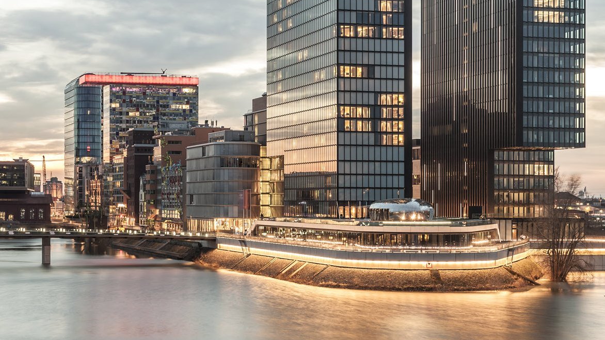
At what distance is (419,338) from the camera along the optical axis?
68454 millimetres

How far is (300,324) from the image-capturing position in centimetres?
7499

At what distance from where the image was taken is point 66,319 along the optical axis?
77229 millimetres

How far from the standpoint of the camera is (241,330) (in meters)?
71.7

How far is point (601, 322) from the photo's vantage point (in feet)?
259

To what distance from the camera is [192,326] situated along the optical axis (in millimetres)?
73878

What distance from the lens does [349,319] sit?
255 feet

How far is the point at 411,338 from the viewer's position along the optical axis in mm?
68145
